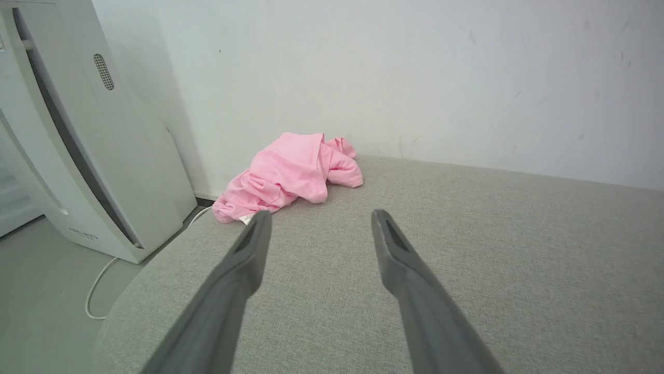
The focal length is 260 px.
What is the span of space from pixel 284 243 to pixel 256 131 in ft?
1.915

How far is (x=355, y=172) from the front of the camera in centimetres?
41.4

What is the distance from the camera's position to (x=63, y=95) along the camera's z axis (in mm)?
546

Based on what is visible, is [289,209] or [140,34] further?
[140,34]

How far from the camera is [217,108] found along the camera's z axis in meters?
0.832

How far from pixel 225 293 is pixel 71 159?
31.40 inches

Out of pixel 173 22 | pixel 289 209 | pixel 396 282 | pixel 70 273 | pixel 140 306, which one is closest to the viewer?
pixel 396 282

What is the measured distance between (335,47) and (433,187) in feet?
1.400

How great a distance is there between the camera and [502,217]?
33.3cm

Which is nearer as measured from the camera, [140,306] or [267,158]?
[140,306]

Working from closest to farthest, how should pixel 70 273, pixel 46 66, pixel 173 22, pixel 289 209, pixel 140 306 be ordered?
1. pixel 140 306
2. pixel 289 209
3. pixel 46 66
4. pixel 173 22
5. pixel 70 273

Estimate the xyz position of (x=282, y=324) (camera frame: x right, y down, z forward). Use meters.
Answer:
(-0.045, 0.137, 0.244)

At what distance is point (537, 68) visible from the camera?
51.4 cm

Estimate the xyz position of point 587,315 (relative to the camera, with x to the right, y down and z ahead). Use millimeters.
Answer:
(232, 122, 218)

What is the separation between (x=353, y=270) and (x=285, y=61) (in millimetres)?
593

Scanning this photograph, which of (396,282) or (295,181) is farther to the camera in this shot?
(295,181)

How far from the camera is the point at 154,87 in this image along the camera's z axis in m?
0.870

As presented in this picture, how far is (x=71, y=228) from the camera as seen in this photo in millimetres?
800

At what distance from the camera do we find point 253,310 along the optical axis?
25.8 cm

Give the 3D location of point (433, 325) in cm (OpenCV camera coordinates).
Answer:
(2.5, 3.4, 6.1)

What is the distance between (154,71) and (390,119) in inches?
30.72

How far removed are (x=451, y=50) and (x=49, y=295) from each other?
1286 mm

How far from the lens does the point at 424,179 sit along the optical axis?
0.438 metres
